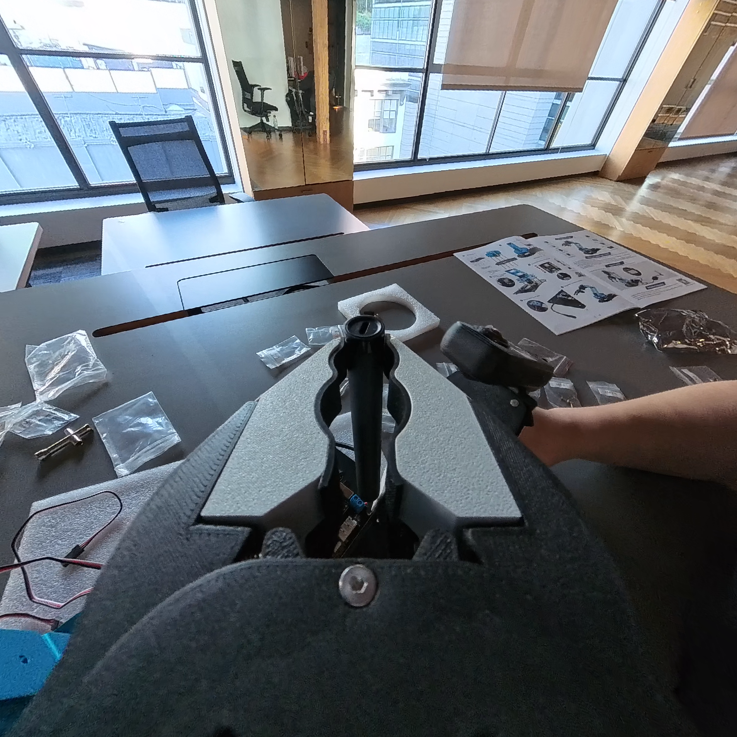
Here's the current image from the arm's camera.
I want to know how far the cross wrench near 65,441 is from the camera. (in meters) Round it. 0.31 metres
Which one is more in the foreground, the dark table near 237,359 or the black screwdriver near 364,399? the black screwdriver
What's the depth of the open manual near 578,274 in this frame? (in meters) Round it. 0.60 metres
